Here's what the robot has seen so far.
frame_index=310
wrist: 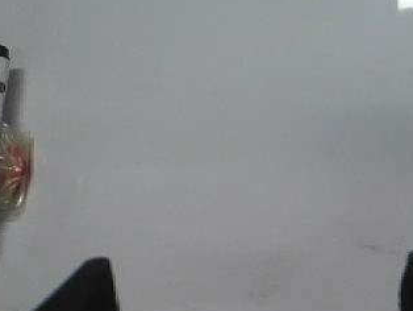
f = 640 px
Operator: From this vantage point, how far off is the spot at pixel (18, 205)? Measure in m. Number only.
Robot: 0.386
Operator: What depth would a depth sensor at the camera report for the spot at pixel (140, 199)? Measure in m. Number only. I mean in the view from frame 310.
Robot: 0.355
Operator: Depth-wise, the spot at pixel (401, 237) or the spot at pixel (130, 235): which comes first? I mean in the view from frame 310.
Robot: spot at pixel (401, 237)
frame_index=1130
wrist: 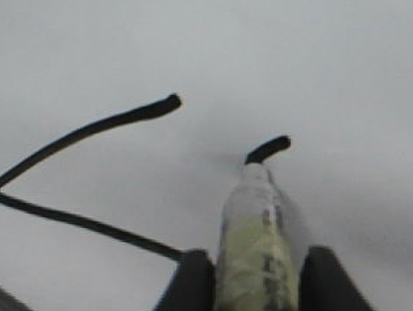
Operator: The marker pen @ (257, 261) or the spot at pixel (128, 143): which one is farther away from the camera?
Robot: spot at pixel (128, 143)
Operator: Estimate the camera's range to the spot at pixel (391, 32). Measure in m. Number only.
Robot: 0.157
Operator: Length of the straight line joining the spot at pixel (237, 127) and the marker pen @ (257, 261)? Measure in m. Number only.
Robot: 0.089
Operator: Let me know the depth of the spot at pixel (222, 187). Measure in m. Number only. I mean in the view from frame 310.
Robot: 0.335
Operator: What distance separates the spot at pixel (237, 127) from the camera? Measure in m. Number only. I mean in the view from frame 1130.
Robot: 0.183
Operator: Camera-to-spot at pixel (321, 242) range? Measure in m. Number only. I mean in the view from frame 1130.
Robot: 0.180
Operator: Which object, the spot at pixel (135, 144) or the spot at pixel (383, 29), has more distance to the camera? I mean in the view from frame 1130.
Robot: spot at pixel (135, 144)
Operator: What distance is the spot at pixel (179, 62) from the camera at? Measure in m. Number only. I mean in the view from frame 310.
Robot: 0.357
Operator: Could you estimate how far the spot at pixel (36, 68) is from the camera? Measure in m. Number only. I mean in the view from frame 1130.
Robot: 0.210
